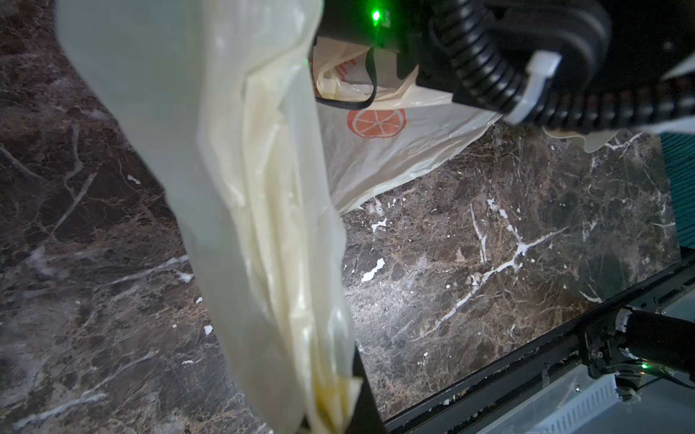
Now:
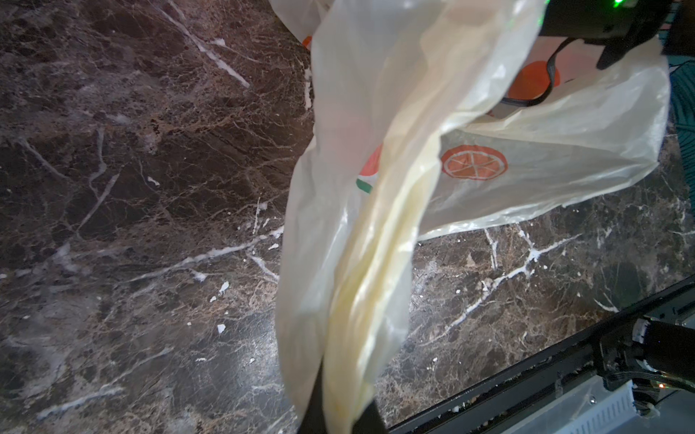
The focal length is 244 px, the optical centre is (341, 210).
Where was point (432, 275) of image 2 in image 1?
[422, 270]
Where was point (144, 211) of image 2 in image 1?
[124, 210]
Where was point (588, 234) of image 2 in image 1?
[574, 227]
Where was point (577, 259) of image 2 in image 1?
[563, 252]
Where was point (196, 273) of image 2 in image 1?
[180, 274]
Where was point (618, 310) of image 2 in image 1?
[602, 301]
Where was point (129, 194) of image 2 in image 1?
[107, 193]
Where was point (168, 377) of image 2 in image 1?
[154, 381]
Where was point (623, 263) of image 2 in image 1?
[607, 255]
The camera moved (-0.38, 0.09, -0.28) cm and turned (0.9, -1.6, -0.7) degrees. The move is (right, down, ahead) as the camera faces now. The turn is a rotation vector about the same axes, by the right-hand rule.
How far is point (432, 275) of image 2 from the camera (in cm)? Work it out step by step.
Match in image 1: (422, 270)
Lens distortion: small
With the camera's turn undone = (422, 270) rotated by (-0.9, 1.6, 0.7) degrees = (429, 276)
Disparity in x = 429 − 432 = -3 px, too small to triangulate
Estimated depth ≈ 26.3 cm
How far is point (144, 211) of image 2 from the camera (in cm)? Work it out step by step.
Match in image 1: (124, 210)
Lens distortion: small
With the camera's turn undone = (124, 210) rotated by (-0.9, 1.6, 0.7) degrees = (136, 211)
Disparity in x = 136 − 144 = -8 px, too small to triangulate
Estimated depth ≈ 18.8 cm
